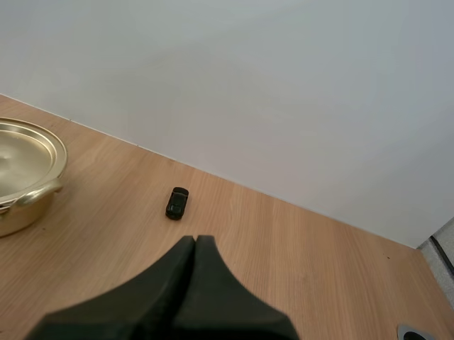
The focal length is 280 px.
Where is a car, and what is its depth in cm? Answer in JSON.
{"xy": [178, 202], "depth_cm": 42.7}
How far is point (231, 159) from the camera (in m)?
0.52
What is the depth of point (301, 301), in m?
0.38
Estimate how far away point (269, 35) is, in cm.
38.6
